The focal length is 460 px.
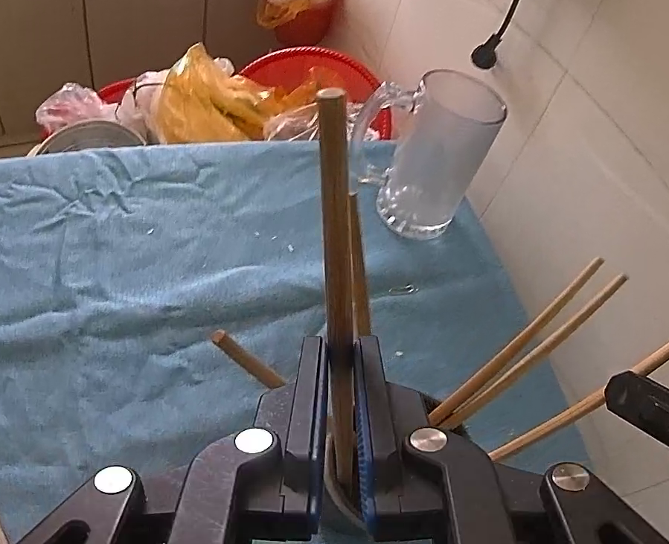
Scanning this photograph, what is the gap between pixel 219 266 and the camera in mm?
386

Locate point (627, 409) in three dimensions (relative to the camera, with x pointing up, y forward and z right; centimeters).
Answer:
(-6.0, 15.6, 12.1)

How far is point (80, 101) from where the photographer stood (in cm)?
69.7

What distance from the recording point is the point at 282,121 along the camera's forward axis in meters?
0.755

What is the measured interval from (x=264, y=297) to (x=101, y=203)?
18.6 cm

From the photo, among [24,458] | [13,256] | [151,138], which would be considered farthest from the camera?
[151,138]

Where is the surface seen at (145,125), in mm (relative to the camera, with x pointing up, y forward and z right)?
(251, 725, -333)

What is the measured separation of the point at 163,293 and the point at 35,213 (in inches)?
6.41

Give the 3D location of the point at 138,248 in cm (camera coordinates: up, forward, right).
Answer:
(1.8, 37.6, -17.2)

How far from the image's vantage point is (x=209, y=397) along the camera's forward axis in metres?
0.320

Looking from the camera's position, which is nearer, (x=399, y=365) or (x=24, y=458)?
(x=24, y=458)

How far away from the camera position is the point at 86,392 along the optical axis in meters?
0.297

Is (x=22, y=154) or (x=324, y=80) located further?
(x=22, y=154)

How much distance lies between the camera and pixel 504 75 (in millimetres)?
554

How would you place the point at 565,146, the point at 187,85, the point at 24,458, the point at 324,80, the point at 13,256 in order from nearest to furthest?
1. the point at 24,458
2. the point at 13,256
3. the point at 565,146
4. the point at 187,85
5. the point at 324,80

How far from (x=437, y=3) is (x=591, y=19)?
34.4 cm

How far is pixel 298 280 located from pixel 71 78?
127.2 centimetres

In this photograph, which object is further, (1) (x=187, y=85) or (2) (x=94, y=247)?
(1) (x=187, y=85)

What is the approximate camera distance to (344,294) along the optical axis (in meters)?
0.123

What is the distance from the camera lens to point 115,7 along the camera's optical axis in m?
1.039

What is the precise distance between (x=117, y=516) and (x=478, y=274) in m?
0.425

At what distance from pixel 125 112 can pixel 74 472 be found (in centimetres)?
64.0

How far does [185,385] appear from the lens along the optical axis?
1.052 ft
